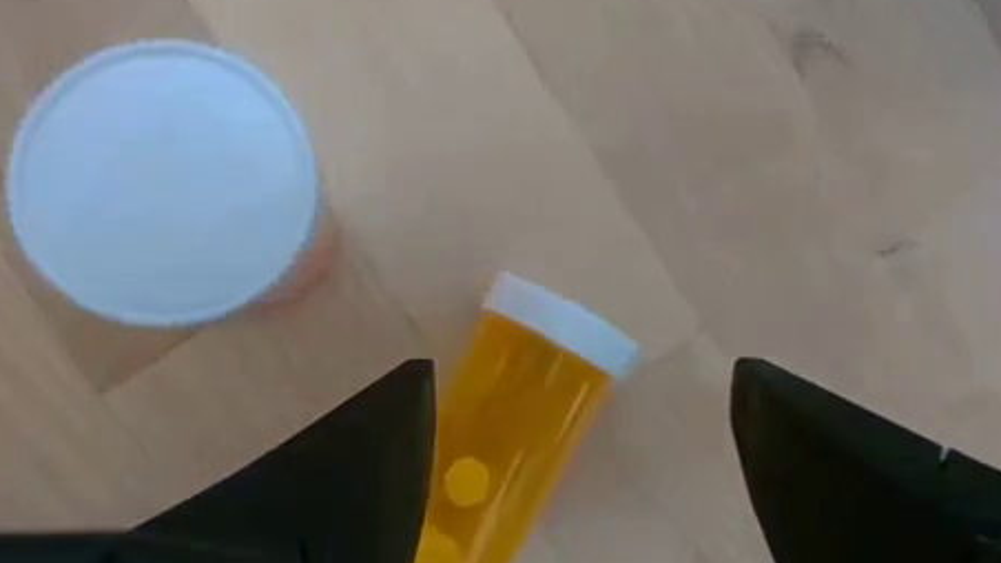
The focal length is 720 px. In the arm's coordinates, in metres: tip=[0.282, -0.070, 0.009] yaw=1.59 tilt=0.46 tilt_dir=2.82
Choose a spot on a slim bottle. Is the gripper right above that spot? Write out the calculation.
Slim bottle: at (508, 442)
Spot straight below the gripper: (567, 380)
Gap right in the image ~ -0.009 m
Gap up in the image ~ -0.010 m
Image right, in the arm's axes = (cos(yaw), sin(yaw)) = (cos(1.59), sin(1.59)) = (-0.019, 1.000)
Image up, in the arm's axes = (-sin(yaw), cos(yaw)) = (-1.000, -0.019)
Move = gap right * image right + gap up * image up = -0.009 * (-0.019, 1.000) + (-0.010) * (-1.000, -0.019) = (0.010, -0.009) m
Goal = tip + move = (0.282, -0.070) + (0.010, -0.009) = (0.292, -0.079) m
Length of the move = sqrt(0.010**2 + (-0.009)**2) = 0.013 m
Lined up (within 0.02 m)? 0.013 < 0.02, so yes
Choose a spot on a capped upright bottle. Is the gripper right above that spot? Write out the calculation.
Capped upright bottle: at (164, 178)
Spot straight below the gripper: (567, 380)
Gap right in the image ~ -0.048 m
Gap up in the image ~ 0.023 m
Image right, in the arm's axes = (cos(yaw), sin(yaw)) = (cos(1.59), sin(1.59)) = (-0.019, 1.000)
Image up, in the arm's axes = (-sin(yaw), cos(yaw)) = (-1.000, -0.019)
Move = gap right * image right + gap up * image up = -0.048 * (-0.019, 1.000) + 0.023 * (-1.000, -0.019) = (-0.022, -0.048) m
Goal = tip + move = (0.282, -0.070) + (-0.022, -0.048) = (0.260, -0.118) m
Length of the move = sqrt((-0.022)**2 + (-0.048)**2) = 0.053 m
Lined up (within 0.02 m)? 0.053 >= 0.02, so no
